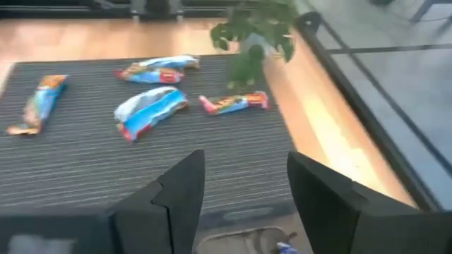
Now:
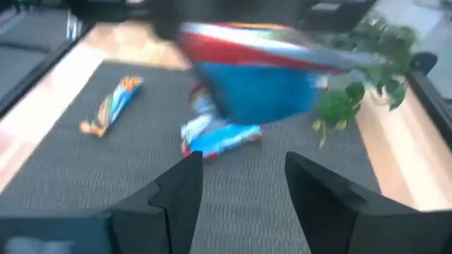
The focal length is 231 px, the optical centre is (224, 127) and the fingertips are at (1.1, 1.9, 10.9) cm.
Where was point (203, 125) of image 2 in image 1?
[135, 105]
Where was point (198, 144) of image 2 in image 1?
[134, 122]
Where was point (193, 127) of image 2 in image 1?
[126, 108]
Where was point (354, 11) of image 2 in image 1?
out of view
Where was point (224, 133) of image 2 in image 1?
[155, 108]
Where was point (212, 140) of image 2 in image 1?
[146, 116]
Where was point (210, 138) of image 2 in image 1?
[144, 114]
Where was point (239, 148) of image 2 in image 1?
[170, 116]
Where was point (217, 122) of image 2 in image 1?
[146, 99]
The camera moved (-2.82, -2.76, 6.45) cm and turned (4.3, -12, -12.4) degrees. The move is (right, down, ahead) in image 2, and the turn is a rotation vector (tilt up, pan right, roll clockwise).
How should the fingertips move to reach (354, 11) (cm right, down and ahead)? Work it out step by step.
Match in image 1: out of view, so can't triangulate
Estimated depth ≈ 15.3 cm
Right of the camera = (x - centre x) · depth / focal length = (354 - 224) · 15.3 / 231 = 8.6 cm
Down from the camera = (y - centre y) · depth / focal length = (11 - 127) · 15.3 / 231 = -7.7 cm
From the fingertips = (right, down, depth) - fingertips = (8.6, -7.7, 15.3) - (1.1, 1.9, 10.9) = (7.5, -9.6, 4.4) cm
Would closing now pinch that exact spot? no
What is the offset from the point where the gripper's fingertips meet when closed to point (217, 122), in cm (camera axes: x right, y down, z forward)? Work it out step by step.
Match in image 1: (146, 99)
Lens distortion: small
Corrected for the turn = (146, 99) rotated by (-4.3, 12, 12.4) degrees = (203, 107)
Parallax in y = 107 - 122 = -15 px
Pixels from centre = 107 - 127 = -20 px
Depth = (focal length · move down - pixels from centre · move ahead) / parallax = (231 · (-2.76) - (-20) · 6.45) / (-15) = (-637.56 - (-129)) / (-15) = -508.56 / (-15) = 33.9 cm
Right of the camera = (x - centre x) · depth / focal length = (217 - 224) · 33.9 / 231 = -1.0 cm
Down from the camera = (y - centre y) · depth / focal length = (122 - 127) · 33.9 / 231 = -0.7 cm
From the fingertips = (right, down, depth) - fingertips = (-1.0, -0.7, 33.9) - (1.1, 1.9, 10.9) = (-2.1, -2.6, 23.0) cm
Would closing now pinch that exact spot? no
